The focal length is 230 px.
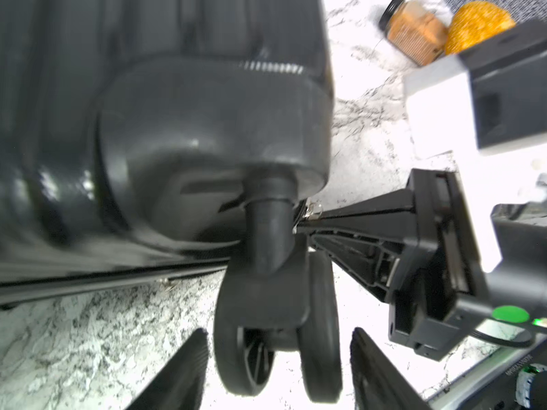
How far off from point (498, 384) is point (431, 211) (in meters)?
0.29

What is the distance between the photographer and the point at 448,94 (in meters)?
0.08

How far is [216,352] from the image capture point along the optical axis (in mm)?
74

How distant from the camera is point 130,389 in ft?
0.71

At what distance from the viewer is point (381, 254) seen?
0.15 metres

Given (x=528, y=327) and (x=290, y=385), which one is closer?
(x=528, y=327)

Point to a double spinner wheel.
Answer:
[259,355]

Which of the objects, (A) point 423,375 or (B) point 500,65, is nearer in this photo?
(B) point 500,65

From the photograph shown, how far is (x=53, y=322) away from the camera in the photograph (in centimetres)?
21.9

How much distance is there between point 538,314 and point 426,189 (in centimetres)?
7.9

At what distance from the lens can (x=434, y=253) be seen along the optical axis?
0.12 m

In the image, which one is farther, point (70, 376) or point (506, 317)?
point (70, 376)

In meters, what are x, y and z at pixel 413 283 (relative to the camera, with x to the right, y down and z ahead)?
(0.082, 0.043, 0.134)

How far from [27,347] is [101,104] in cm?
28.7

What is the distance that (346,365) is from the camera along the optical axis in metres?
0.25

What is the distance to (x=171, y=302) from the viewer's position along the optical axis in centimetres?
23.8

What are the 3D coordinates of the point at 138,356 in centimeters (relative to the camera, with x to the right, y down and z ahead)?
(-13.2, 14.0, 22.2)

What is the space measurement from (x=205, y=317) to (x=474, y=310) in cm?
22.2
